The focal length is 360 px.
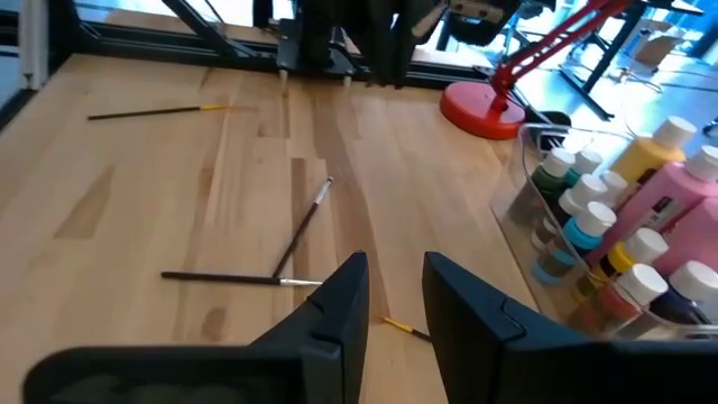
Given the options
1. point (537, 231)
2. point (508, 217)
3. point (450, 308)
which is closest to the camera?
point (450, 308)

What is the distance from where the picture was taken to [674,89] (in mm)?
3473

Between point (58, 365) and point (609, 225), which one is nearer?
point (58, 365)

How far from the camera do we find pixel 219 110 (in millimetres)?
506

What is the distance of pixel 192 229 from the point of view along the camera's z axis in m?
0.360

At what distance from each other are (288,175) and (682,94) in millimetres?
4411

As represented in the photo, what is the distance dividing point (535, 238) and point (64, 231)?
1.606ft

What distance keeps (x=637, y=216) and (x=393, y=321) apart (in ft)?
0.895

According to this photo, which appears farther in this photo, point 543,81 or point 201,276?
point 543,81

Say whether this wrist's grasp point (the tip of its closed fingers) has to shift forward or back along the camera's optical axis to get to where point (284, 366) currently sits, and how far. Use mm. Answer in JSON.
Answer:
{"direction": "back", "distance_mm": 75}

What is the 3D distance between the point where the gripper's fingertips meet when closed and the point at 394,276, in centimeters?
26.5

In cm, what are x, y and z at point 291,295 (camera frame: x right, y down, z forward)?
(-6.8, 8.5, 33.1)

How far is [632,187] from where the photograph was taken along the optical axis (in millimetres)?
386

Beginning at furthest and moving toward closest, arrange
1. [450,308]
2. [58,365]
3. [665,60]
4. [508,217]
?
[665,60], [508,217], [450,308], [58,365]

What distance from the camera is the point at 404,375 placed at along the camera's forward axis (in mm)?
300

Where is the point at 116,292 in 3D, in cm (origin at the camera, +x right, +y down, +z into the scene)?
(-21.0, 7.6, 30.1)

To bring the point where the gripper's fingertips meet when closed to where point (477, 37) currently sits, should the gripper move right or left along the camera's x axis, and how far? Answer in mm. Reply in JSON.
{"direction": "right", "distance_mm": 77}

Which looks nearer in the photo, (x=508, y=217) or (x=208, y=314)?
(x=208, y=314)

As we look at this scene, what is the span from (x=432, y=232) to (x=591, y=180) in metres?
0.173

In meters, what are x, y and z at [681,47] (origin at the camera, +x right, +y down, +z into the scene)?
(3.468, -1.697, 3.964)

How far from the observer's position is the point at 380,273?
1.203 feet

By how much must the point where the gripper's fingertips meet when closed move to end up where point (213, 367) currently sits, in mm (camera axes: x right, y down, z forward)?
(-25, -3, -75)

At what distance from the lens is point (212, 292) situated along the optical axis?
318 millimetres

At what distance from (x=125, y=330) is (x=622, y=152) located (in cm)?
50.9

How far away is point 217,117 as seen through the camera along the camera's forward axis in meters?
0.495

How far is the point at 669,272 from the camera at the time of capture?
0.333m

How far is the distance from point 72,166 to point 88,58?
0.819ft
